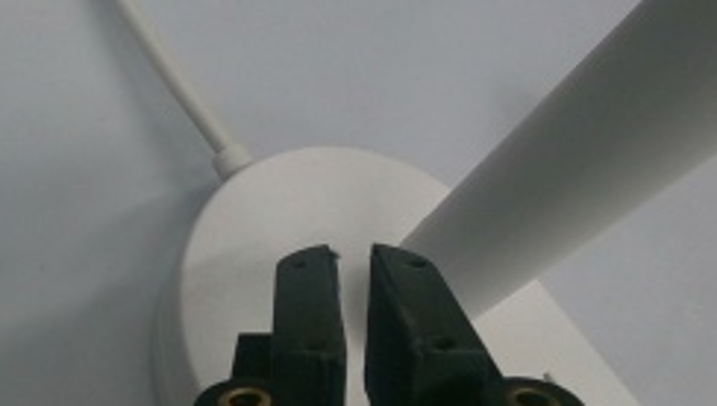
(1) So how far away from us is the spot at pixel (104, 142) in this picture in centimeters? Number only.
Solution: 17.5
(2) Give the pixel coordinates of a white stem.
Solution: (642, 113)
